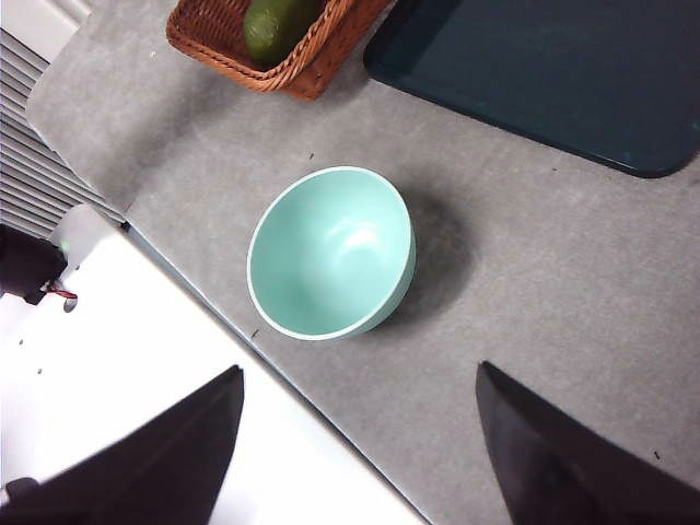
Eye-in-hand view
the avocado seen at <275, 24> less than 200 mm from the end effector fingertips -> No
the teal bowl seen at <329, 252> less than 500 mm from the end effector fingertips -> Yes
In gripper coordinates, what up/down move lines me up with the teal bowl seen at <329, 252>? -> 58 mm down
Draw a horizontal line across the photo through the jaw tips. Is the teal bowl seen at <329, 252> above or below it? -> Above
